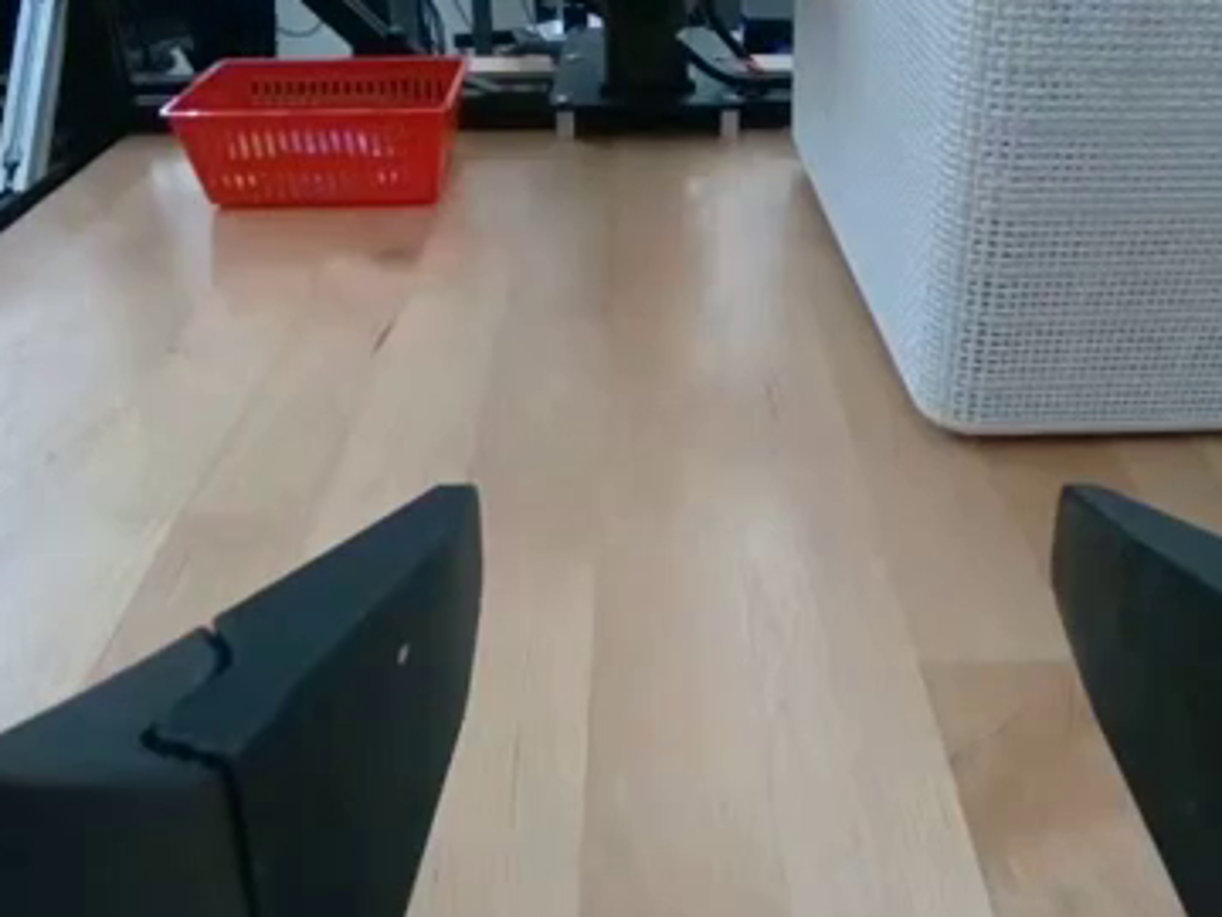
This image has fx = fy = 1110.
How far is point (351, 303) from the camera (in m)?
0.507
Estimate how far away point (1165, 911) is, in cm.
24.4
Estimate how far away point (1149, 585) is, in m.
0.088
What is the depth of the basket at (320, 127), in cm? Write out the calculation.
True size ~ 14.7 cm
Edge pixels: (175, 135), (456, 129)
Apparent size = sqrt((456 - 175)**2 + (135 - 129)**2) = 281 px
Depth = focal length * true size / apparent size = 1110 * 14.7 / 281 = 58.1 cm
